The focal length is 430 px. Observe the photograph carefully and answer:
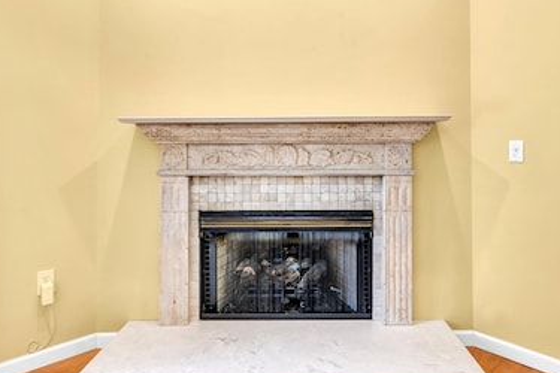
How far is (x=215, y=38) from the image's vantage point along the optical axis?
2429 millimetres

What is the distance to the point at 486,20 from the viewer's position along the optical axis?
7.47 feet

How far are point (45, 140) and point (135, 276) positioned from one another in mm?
901

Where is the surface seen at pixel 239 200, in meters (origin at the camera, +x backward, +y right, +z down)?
(-2.52, -0.22, 0.07)

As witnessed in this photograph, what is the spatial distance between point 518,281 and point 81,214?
2.42m

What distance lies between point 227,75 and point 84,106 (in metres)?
0.82

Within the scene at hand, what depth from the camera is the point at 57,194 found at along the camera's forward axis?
2.43 m

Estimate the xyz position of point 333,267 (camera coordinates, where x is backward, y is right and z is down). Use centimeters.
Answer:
(-261, 32, 46)

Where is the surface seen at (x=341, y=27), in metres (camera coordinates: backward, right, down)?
(-2.39, 0.35, -0.92)

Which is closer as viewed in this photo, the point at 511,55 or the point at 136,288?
the point at 511,55

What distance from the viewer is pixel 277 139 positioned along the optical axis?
2.36m

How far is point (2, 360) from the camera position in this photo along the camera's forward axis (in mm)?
2323

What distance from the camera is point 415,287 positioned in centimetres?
254

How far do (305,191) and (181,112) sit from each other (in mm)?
839

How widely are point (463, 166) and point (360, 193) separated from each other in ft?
2.00

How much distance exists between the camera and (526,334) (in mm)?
2322

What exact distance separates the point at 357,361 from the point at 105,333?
1453 mm

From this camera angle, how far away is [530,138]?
7.15 ft

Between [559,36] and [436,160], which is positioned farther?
[436,160]

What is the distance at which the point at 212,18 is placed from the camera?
7.93ft
